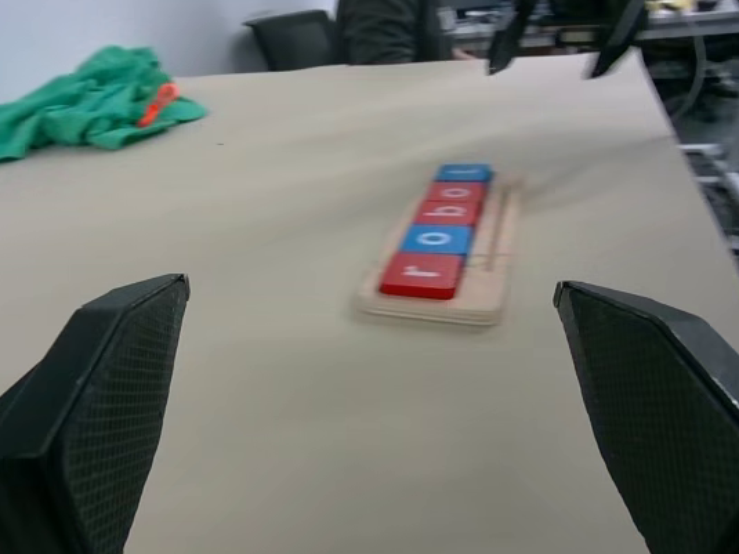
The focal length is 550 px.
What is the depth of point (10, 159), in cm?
54.4
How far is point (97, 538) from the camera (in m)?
0.06
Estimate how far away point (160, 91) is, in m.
0.60
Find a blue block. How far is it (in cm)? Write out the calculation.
Pixel: (442, 239)
Endpoints: (405, 237), (472, 241)
Size in the image = √((472 - 405)² + (241 - 237)²) = 67 px
True size ≈ 2.9 cm
Distance = focal length · true size / size in the image = 550 · 2.9 / 67 = 23.8 cm
